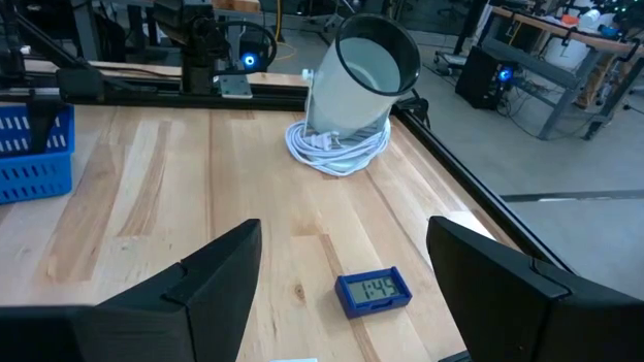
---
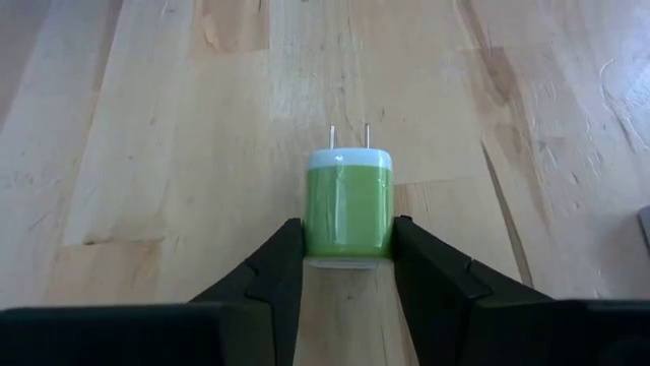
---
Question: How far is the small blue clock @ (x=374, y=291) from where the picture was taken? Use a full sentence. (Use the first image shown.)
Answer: The photo places the small blue clock @ (x=374, y=291) at a depth of 305 mm.

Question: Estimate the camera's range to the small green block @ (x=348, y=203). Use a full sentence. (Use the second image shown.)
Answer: The small green block @ (x=348, y=203) lies at roughly 101 mm from the camera.

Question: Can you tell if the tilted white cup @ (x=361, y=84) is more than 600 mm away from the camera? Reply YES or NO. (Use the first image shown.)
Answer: NO

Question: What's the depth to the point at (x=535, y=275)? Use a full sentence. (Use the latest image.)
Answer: Along the camera's viewing axis, the point at (x=535, y=275) is 115 mm out.

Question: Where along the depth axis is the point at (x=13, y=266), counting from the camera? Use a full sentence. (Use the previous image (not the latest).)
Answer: The camera sees the point at (x=13, y=266) at a depth of 276 mm.

